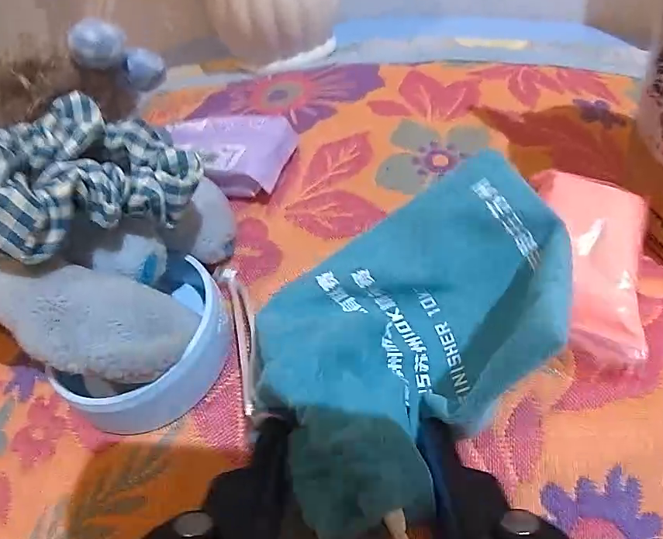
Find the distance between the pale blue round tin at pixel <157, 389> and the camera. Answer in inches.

5.1

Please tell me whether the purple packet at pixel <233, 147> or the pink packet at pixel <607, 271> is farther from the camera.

purple packet

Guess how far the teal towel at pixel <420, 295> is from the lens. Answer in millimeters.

123

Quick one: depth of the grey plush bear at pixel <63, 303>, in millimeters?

115

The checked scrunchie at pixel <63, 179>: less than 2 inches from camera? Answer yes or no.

no

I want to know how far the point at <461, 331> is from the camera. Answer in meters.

0.120

